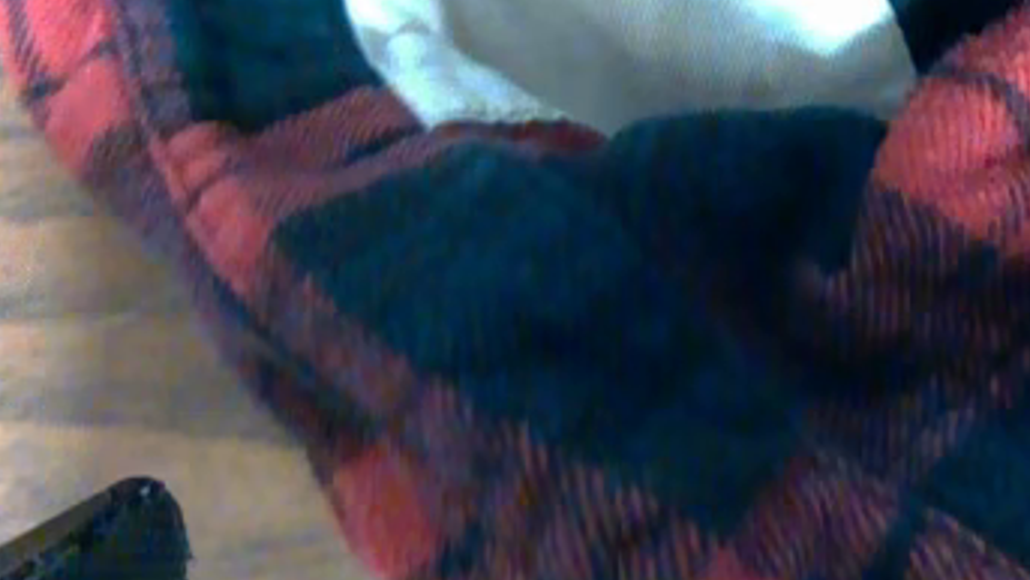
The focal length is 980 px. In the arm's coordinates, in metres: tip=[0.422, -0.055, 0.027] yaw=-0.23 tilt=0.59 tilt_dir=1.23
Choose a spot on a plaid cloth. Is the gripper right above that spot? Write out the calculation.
Plaid cloth: at (833, 416)
Where the gripper would land: (619, 528)
Error right in the picture ≈ 0.017 m
Error up in the picture ≈ 0.012 m
Picture right, in the arm's axes = (cos(yaw), sin(yaw)) = (cos(-0.23), sin(-0.23)) = (0.974, -0.228)
Picture up, in the arm's axes = (-sin(yaw), cos(yaw)) = (0.228, 0.974)
Move = error right * picture right + error up * picture up = 0.017 * (0.974, -0.228) + 0.012 * (0.228, 0.974) = (0.019, 0.008) m
Target = tip + move = (0.422, -0.055) + (0.019, 0.008) = (0.441, -0.047) m
Distance to move = sqrt(0.019^2 + 0.008^2) = 0.021 m
Lined up (within 0.02 m)? 0.021 >= 0.02, so no
